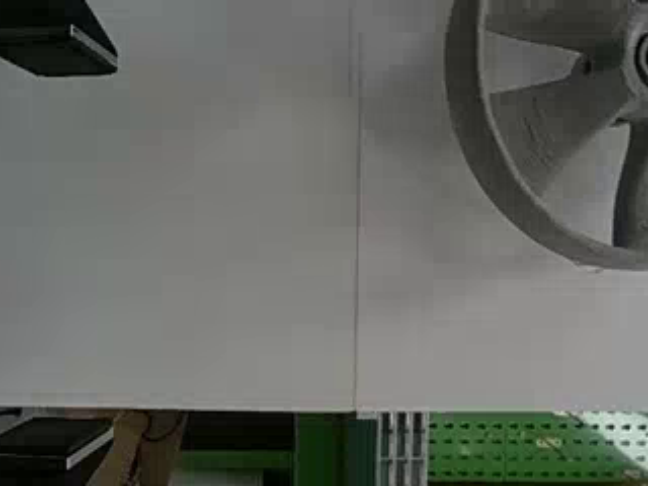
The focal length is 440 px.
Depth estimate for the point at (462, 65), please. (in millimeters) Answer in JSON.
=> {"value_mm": 274}
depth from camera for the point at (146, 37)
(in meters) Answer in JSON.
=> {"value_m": 0.398}
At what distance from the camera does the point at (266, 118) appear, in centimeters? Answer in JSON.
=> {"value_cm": 39.8}
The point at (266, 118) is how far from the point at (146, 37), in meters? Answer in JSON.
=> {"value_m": 0.131}
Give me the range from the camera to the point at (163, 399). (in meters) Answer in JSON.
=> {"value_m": 0.406}
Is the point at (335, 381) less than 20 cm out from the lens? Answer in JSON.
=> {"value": false}
